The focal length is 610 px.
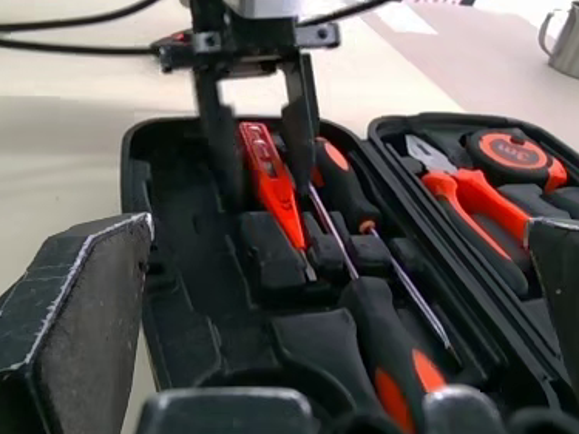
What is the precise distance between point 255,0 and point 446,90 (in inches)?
13.54

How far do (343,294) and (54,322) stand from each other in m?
0.20

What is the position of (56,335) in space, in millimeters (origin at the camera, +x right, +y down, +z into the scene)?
(-24, 12, 64)

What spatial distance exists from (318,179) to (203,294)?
0.361 feet

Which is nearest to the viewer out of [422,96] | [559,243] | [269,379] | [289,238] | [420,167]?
[559,243]

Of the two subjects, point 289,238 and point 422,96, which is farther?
point 422,96

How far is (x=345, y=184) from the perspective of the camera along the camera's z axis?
329mm

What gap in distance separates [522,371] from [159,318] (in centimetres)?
14.1

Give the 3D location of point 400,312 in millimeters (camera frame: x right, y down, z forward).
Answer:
(49, 41, 266)

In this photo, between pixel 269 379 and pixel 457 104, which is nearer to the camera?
pixel 269 379

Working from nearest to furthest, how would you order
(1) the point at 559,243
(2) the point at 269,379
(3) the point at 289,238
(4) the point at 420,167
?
1. (1) the point at 559,243
2. (2) the point at 269,379
3. (3) the point at 289,238
4. (4) the point at 420,167

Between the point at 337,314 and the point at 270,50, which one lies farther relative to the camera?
the point at 270,50

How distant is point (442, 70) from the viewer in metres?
0.60

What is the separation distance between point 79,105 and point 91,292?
14.31 inches

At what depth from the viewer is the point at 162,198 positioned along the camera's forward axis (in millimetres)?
315

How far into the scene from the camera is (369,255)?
0.28 metres

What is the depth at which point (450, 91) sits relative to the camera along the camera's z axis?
555mm

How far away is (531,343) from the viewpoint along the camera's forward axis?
245mm

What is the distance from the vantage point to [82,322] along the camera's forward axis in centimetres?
7.1

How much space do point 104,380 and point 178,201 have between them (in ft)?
0.80

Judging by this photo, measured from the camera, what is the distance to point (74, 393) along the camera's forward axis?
0.07 meters

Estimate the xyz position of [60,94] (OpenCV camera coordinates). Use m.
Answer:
(-0.155, -0.084, 0.418)

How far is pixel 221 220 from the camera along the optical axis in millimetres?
310
